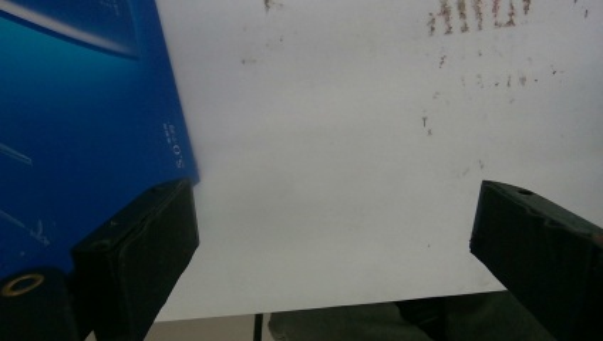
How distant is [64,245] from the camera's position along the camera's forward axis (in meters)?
0.114

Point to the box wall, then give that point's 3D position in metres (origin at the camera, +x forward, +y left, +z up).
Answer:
(86, 121), at (0.134, 0.094, 0.022)

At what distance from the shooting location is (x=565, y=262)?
0.065 meters

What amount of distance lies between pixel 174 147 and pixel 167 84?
0.045 meters

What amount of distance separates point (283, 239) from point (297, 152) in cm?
7.7

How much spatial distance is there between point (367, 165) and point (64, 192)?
0.196 m

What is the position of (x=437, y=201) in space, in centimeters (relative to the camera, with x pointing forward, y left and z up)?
(25.6, -11.4, -2.5)

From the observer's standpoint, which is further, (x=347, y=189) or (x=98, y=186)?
(x=347, y=189)

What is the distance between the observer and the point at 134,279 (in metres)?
0.065

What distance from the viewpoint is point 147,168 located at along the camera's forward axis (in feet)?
0.582

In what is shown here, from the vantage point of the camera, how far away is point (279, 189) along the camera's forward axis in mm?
254

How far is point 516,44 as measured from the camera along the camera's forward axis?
222 mm

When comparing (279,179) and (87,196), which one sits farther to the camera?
(279,179)

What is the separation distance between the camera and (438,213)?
0.259m

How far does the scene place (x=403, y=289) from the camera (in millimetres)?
278

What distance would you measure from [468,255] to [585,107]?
146mm

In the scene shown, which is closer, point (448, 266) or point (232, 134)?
point (232, 134)

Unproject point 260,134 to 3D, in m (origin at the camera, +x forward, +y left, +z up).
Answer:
(0.243, 0.031, 0.029)
